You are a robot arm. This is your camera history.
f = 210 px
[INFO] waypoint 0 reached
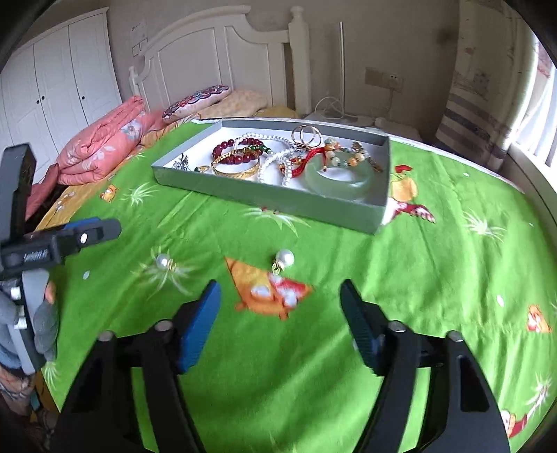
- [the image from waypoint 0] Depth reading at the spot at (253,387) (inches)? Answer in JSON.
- {"estimate_in": 4.0}
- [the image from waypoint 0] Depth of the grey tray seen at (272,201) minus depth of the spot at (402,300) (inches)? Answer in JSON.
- {"estimate_in": 2.7}
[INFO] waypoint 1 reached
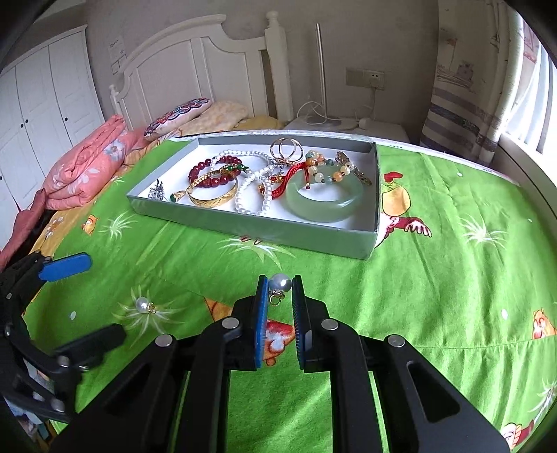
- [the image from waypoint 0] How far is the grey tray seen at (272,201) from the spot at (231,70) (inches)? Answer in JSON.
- {"estimate_in": 45.0}
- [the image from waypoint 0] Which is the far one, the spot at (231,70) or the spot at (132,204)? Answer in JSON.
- {"estimate": "spot at (231,70)"}
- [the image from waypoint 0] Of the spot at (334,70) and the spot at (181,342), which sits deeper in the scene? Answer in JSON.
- {"estimate": "spot at (334,70)"}
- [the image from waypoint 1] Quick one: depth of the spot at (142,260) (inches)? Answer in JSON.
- {"estimate_in": 7.3}
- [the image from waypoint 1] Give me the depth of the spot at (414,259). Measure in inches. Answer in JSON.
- {"estimate_in": 6.0}
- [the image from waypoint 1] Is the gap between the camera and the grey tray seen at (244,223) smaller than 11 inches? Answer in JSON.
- {"estimate": true}
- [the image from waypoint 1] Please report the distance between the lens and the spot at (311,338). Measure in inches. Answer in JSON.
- {"estimate_in": 2.9}
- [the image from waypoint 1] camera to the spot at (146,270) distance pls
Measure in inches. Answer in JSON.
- {"estimate_in": 6.9}
